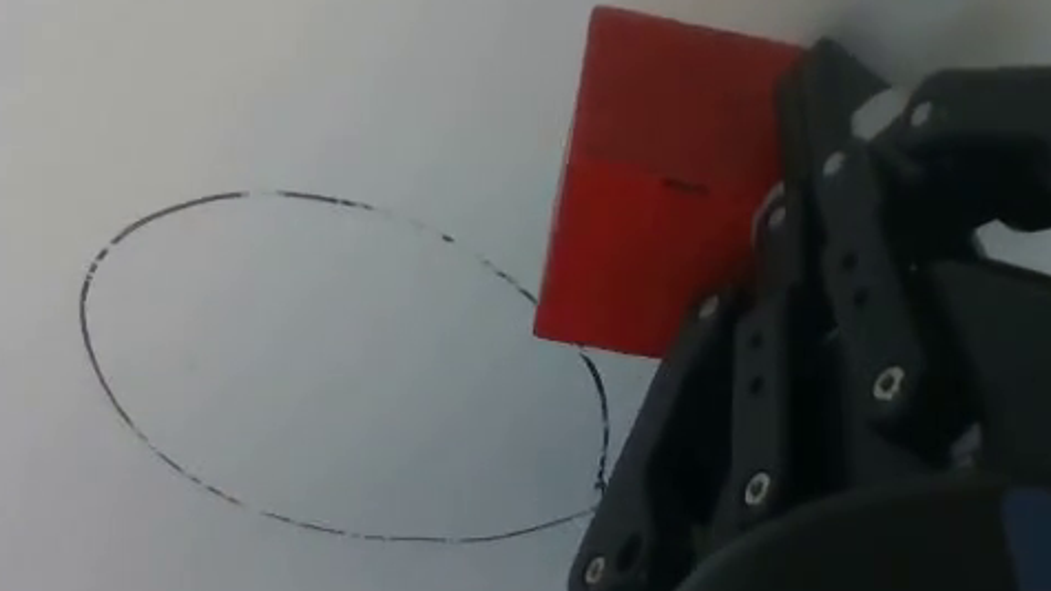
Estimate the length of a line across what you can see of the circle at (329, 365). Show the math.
Physical span ≈ 13.8 cm
Edges: (82, 324), (606, 411)
Span in the image = √((606 - 82)² + (411 - 324)²) = 531 px
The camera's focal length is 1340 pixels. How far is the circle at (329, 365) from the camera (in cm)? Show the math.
Distance = focal length · physical span / span in the image = 1340 · 13.8 / 531 = 34.8 cm
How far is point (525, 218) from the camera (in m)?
0.318
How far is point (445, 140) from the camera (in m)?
0.303
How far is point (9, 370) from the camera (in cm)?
36.8
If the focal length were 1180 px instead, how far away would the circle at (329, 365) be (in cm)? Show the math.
Distance = focal length · physical span / span in the image = 1180 · 13.8 / 531 = 30.7 cm
